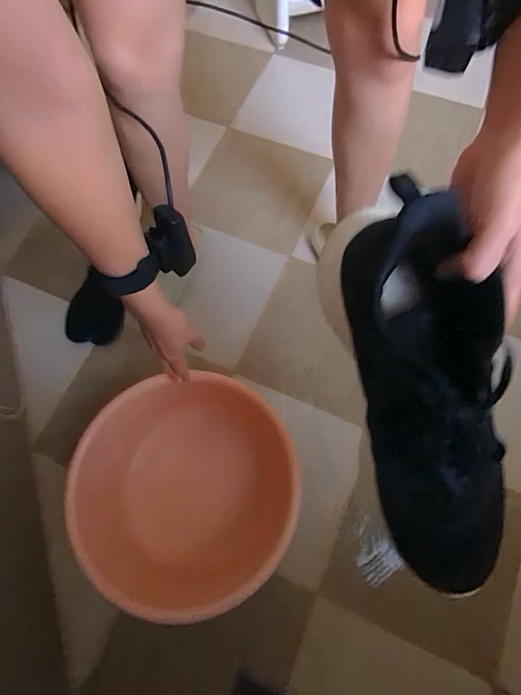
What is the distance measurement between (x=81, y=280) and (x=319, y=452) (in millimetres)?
614

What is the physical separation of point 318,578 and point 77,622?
16.49 inches

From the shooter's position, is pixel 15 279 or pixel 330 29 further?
pixel 15 279

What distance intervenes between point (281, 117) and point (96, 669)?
50.99 inches

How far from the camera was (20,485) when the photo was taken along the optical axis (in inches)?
27.06

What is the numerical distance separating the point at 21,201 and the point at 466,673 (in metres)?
1.35

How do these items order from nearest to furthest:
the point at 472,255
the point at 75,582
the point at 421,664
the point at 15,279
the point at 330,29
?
the point at 472,255 → the point at 330,29 → the point at 421,664 → the point at 75,582 → the point at 15,279

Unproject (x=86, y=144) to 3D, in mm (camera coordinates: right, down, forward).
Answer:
(-121, -141, 258)

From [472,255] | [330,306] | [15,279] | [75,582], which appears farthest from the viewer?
[15,279]

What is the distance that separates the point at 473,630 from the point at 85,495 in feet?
2.09

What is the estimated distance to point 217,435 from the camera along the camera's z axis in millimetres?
701

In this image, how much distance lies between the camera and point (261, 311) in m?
0.80

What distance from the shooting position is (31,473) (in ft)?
2.31

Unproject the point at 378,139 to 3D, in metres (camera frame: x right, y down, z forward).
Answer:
(0.175, -0.307, 0.549)

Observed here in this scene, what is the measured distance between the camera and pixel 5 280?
0.81 m

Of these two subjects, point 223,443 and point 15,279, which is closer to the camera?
point 223,443

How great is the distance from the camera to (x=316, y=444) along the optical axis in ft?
2.33

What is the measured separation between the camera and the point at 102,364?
780mm

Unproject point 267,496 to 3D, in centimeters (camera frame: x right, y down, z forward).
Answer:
(1.3, 26.2, 65.4)

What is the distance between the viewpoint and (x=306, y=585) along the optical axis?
632 millimetres

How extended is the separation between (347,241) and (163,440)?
0.53 metres

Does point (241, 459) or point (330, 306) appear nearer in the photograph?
point (330, 306)

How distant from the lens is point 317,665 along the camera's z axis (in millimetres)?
593
